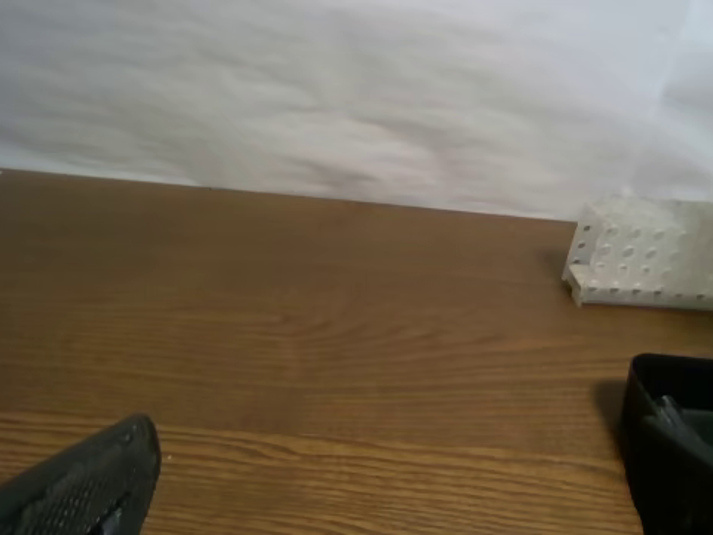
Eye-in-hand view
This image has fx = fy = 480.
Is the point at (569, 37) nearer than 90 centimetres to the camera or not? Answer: yes
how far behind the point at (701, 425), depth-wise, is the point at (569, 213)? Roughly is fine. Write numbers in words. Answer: twenty-nine centimetres
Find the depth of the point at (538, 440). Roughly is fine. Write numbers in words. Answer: thirty-one centimetres
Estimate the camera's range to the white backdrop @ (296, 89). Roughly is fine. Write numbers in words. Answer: fifty-seven centimetres
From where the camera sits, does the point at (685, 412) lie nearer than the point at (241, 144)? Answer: yes
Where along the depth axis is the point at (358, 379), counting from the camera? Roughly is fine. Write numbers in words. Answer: thirty-six centimetres
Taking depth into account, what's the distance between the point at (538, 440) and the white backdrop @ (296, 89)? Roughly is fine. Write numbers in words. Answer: forty-six centimetres
